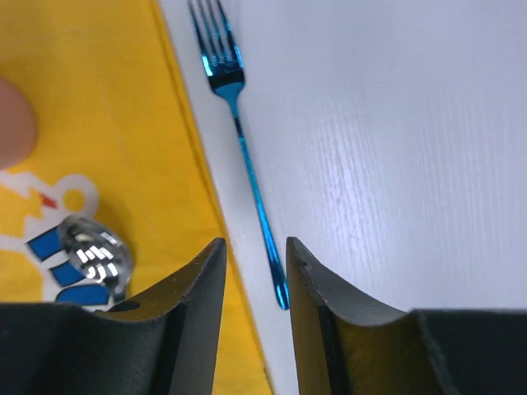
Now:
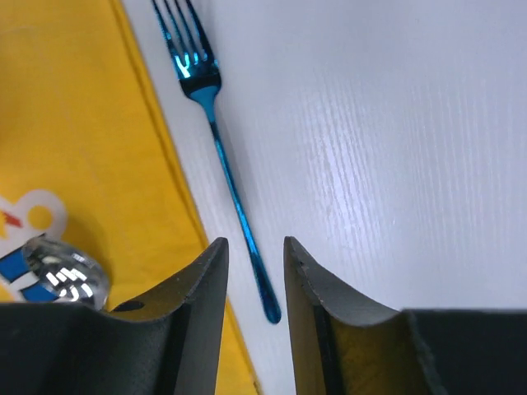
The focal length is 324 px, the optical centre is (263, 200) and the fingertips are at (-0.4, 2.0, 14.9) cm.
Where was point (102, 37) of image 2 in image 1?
[142, 37]
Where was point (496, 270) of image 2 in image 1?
[496, 264]
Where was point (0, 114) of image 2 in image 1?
[46, 106]
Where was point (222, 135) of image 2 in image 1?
[244, 129]
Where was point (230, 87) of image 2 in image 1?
[251, 84]
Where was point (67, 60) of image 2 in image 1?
[109, 58]
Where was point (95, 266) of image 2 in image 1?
[121, 246]
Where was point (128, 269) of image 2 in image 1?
[151, 251]
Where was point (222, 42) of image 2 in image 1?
[246, 41]
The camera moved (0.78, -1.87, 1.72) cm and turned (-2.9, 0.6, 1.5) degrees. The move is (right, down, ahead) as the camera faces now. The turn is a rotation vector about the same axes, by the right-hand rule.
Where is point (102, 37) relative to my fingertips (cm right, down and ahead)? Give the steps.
In image 1: (142, 37)
Lens distortion: small
With the camera's turn undone = (142, 37) rotated by (2.9, -0.6, -1.5) degrees = (130, 19)
Parallax in x = 130 - 102 = 28 px
Pixels from centre = 130 - 263 = -133 px
Depth = (focal length × move right - pixels from centre × move ahead) / parallax = (324 × 0.78 - (-133) × 1.72) / 28 = (252.72 - (-228.76)) / 28 = 481.48 / 28 = 17.2 cm
Right of the camera ≈ -8.7 cm
Down from the camera ≈ -8.8 cm
Offset = (right, down, depth) - fingertips = (-8.7, -8.8, 17.2) - (-0.4, 2.0, 14.9) = (-8.3, -10.8, 2.3) cm
Is that point where the fingertips would close? no
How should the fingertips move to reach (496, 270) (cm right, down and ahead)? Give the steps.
In image 1: (496, 264)
Lens distortion: small
With the camera's turn undone = (496, 264) rotated by (2.9, -0.6, -1.5) degrees = (490, 241)
Parallax in y = 241 - 270 = -29 px
Pixels from centre = 241 - 200 = 41 px
Depth = (focal length × move down - pixels from centre × move ahead) / parallax = (324 × (-1.87) - 41 × 1.72) / (-29) = (-605.88 - 70.52) / (-29) = -676.4 / (-29) = 23.3 cm
Right of the camera ≈ 17.1 cm
Down from the camera ≈ 5.1 cm
Offset = (right, down, depth) - fingertips = (17.1, 5.1, 23.3) - (-0.4, 2.0, 14.9) = (17.5, 3.1, 8.4) cm
Is that point where the fingertips would close? no
